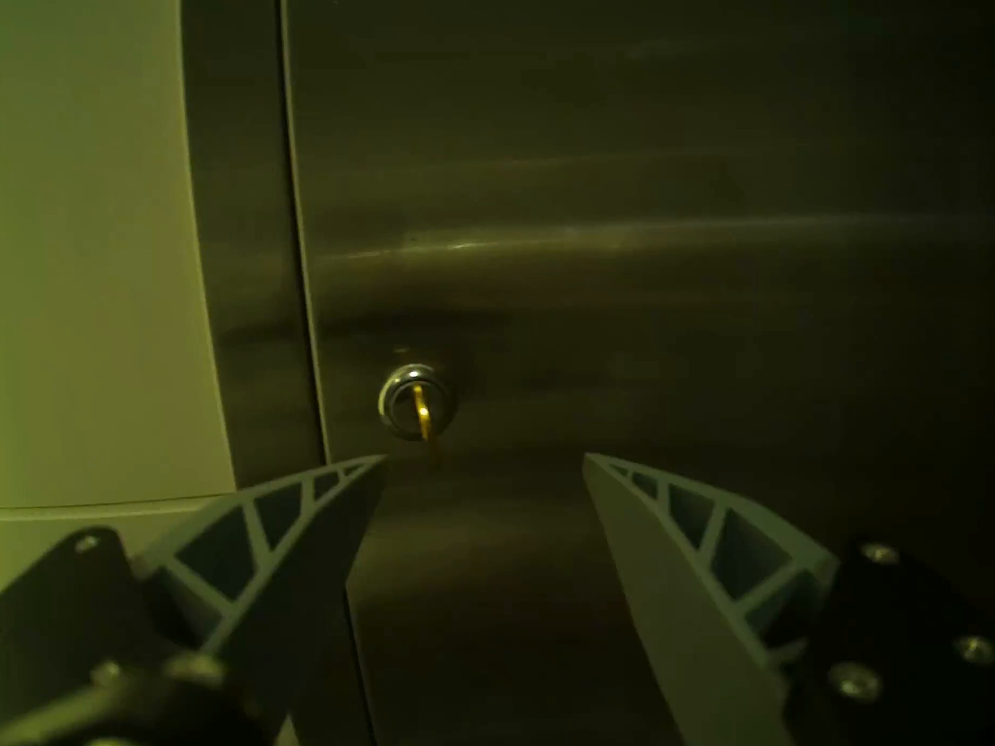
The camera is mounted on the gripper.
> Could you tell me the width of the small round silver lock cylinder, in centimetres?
2.1 centimeters
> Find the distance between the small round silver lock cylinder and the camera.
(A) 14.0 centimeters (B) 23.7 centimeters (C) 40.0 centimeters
(A) 14.0 centimeters
